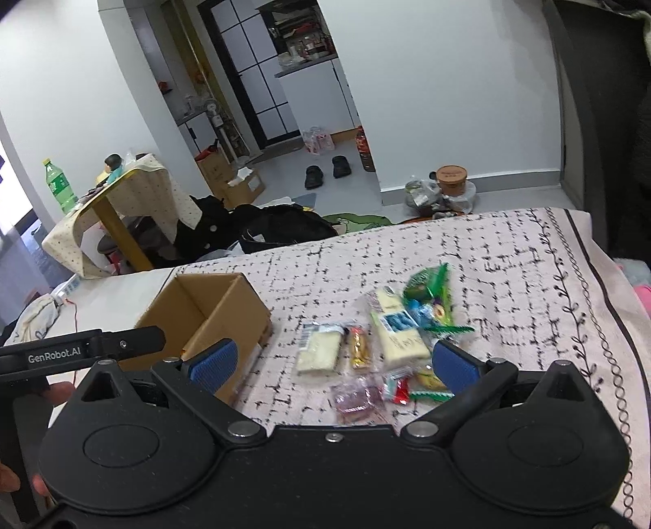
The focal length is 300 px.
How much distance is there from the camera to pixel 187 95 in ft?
8.216

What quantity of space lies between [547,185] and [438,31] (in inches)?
33.86

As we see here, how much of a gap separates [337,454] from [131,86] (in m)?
1.968

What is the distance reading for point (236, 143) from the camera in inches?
117.79

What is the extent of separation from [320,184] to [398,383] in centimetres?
172.4

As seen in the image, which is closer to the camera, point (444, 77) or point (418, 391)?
point (418, 391)

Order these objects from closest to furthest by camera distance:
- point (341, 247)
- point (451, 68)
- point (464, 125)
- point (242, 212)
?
point (341, 247) → point (451, 68) → point (464, 125) → point (242, 212)

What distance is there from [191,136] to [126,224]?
1.475 meters

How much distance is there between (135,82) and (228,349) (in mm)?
1937

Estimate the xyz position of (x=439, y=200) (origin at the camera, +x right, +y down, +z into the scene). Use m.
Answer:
(0.444, -0.291, 1.210)

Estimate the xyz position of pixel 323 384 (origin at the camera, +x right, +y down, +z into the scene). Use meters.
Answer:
(-0.012, 0.128, 0.322)

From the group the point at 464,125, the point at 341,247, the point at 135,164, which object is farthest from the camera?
the point at 464,125

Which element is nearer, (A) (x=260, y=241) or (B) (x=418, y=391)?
(B) (x=418, y=391)

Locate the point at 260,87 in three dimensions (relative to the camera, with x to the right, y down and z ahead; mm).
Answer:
(-766, -1880, 2689)

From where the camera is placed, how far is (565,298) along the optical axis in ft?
0.838

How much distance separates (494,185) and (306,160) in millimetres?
1554

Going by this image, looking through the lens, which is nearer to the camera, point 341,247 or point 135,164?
point 341,247

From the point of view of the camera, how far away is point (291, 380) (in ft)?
1.106

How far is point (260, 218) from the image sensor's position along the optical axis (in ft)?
4.091

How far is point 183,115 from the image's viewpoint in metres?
2.439

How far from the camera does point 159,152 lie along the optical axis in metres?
1.474

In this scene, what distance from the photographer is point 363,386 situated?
0.276 meters

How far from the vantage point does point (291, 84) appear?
2.189 meters
